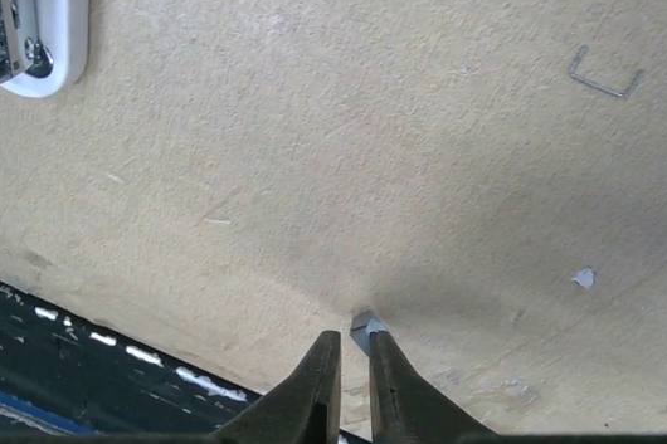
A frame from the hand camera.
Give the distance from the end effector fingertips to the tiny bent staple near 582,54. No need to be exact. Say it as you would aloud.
Nine centimetres

